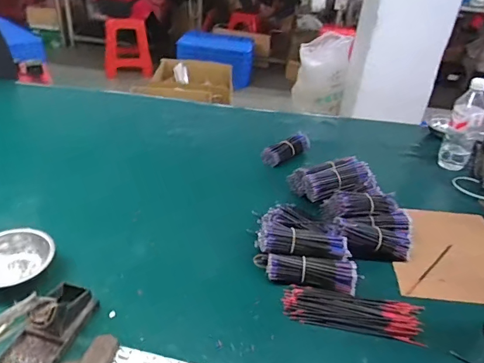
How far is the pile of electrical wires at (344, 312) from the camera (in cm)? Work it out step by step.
Opposite edges: (281, 298), (421, 326)
Real size: about 22.8 cm
Size in pixels = sqrt((421 - 281)^2 + (326 - 298)^2) = 143 px
Focal length: about 430 px
Depth = focal length * real size / size in pixels = 430 * 22.8 / 143 = 68.6 cm
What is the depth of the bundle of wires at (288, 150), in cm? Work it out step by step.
Opposite edges: (262, 161), (308, 138)
Real size: about 13.2 cm
Size in pixels = sqrt((308 - 262)^2 + (161 - 138)^2) = 51 px
Depth = focal length * real size / size in pixels = 430 * 13.2 / 51 = 111.3 cm
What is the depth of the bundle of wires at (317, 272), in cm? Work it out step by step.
Opposite edges: (266, 263), (357, 279)
Real size: about 15.7 cm
Size in pixels = sqrt((357 - 266)^2 + (279 - 263)^2) = 92 px
Depth = focal length * real size / size in pixels = 430 * 15.7 / 92 = 73.4 cm
